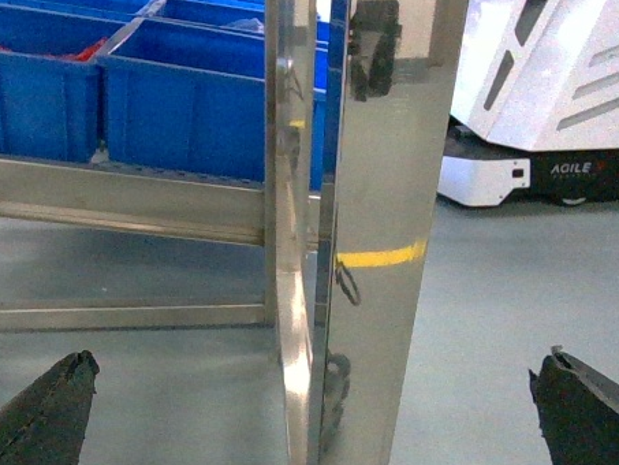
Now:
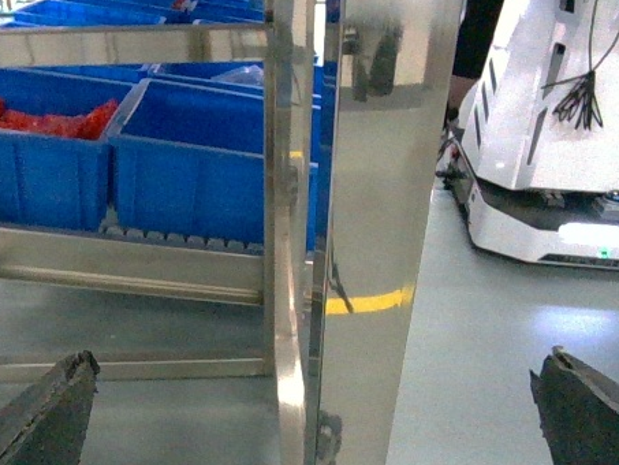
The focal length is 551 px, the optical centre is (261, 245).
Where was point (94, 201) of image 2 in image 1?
[83, 130]
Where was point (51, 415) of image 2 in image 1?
on the gripper
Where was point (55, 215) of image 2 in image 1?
[41, 147]
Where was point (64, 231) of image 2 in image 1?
[51, 162]
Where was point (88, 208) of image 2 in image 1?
[76, 140]
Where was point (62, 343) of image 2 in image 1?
[51, 295]
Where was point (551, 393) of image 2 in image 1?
on the gripper
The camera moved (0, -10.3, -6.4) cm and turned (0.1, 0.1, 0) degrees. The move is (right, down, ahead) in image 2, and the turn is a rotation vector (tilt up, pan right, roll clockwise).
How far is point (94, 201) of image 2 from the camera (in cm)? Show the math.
In image 1: (83, 130)
Lens distortion: small
Corrected for the turn = (83, 130) rotated by (-0.1, -0.1, 0) degrees = (82, 131)
Parallax in y = 131 - 201 = -70 px
Pixels from centre = 131 - 245 = -114 px
Depth = (focal length · move down - pixels from centre · move ahead) / parallax = (551 · (-10.3) - (-114) · (-6.4)) / (-70) = (-5675.3 - 729.6) / (-70) = -6404.9 / (-70) = 91.5 cm
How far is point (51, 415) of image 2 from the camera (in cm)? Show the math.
In image 1: it moves with the camera, so can't triangulate
Estimated depth ≈ 8.5 cm
